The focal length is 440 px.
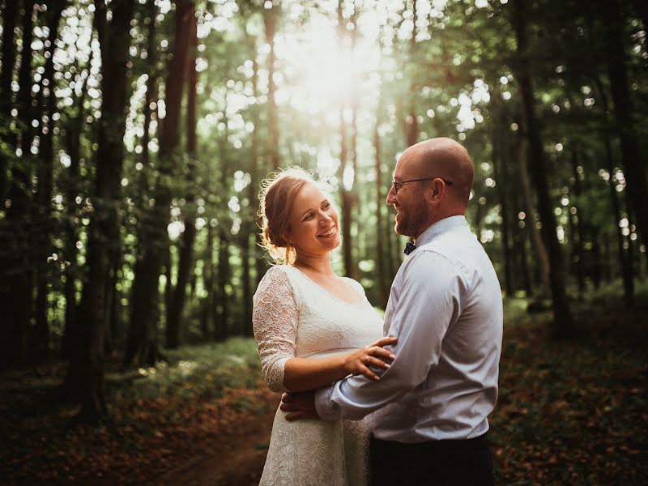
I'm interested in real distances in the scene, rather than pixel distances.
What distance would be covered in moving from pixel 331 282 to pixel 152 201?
29.0 feet

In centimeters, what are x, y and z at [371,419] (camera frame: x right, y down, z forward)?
(26, 98, 243)

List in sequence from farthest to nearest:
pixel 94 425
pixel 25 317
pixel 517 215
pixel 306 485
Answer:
pixel 517 215 → pixel 25 317 → pixel 94 425 → pixel 306 485

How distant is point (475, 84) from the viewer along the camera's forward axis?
12678mm

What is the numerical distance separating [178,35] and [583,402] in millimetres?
13487

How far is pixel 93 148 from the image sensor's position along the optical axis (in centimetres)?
1260

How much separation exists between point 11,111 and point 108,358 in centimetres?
887

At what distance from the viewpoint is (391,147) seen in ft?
98.4

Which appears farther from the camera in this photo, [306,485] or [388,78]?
[388,78]

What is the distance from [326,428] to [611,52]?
501 inches

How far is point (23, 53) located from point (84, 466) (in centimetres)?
1146

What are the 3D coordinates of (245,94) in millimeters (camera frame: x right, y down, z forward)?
(-3885, -7288, 21345)

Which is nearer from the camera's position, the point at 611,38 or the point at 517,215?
the point at 611,38

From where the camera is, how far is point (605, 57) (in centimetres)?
1150

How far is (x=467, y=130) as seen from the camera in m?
23.3

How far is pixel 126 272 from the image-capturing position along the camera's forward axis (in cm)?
2212

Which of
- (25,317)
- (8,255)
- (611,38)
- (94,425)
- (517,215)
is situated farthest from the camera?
(517,215)

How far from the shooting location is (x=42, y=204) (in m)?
7.02

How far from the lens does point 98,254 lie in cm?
791

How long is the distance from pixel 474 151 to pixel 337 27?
36.5 ft

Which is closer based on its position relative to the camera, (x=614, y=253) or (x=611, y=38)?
(x=611, y=38)

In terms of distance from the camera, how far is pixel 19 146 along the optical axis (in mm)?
12510

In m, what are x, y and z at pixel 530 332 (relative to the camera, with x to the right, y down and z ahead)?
(6.57, 2.86, 14.14)
